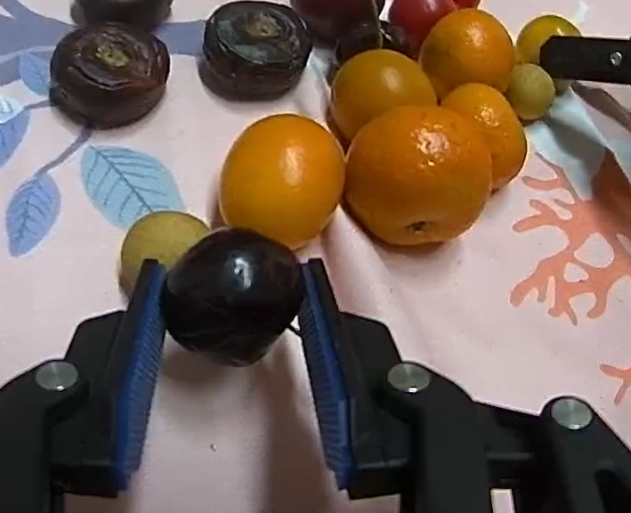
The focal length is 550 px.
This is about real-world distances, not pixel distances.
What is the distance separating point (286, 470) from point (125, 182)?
99mm

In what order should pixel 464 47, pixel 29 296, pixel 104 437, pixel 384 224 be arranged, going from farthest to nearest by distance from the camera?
pixel 464 47 → pixel 384 224 → pixel 29 296 → pixel 104 437

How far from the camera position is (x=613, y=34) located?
29.6 centimetres

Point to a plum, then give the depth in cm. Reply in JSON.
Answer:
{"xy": [232, 296], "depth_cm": 10.6}

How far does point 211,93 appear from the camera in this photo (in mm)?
189

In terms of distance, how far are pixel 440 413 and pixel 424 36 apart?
0.185 m

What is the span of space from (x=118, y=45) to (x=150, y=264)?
0.304 feet

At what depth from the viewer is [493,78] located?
198mm

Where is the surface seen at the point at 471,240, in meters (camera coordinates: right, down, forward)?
(0.054, -0.004, 0.186)

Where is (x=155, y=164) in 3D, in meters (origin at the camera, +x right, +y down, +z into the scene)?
(-0.051, -0.029, 0.168)

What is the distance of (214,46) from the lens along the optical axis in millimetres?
180

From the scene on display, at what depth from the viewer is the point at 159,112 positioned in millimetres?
180

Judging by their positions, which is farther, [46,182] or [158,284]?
[46,182]

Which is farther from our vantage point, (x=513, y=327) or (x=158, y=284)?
(x=513, y=327)

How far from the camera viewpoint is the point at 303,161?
0.486 feet

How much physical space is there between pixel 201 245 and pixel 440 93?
132 millimetres

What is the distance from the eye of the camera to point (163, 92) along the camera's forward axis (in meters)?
0.177

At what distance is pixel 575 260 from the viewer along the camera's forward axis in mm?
192
